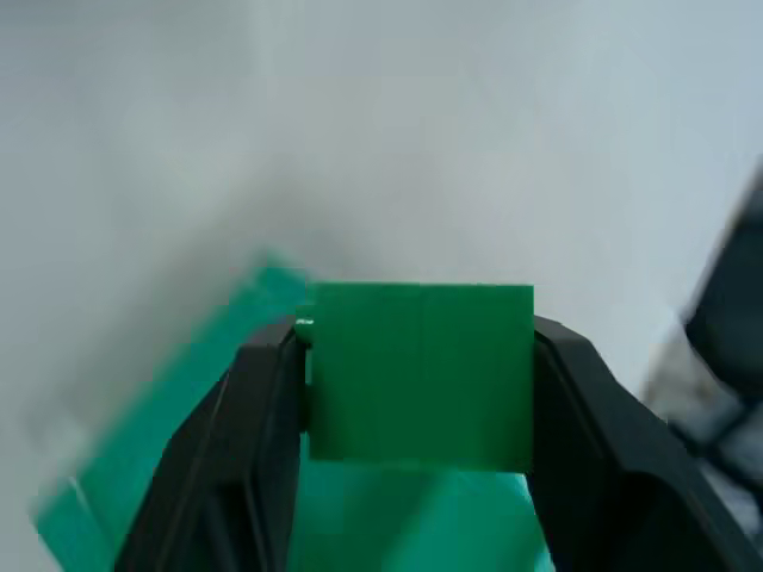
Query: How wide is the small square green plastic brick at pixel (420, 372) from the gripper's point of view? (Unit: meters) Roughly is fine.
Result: 0.04 m
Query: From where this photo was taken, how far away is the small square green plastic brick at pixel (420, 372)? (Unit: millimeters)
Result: 82 mm
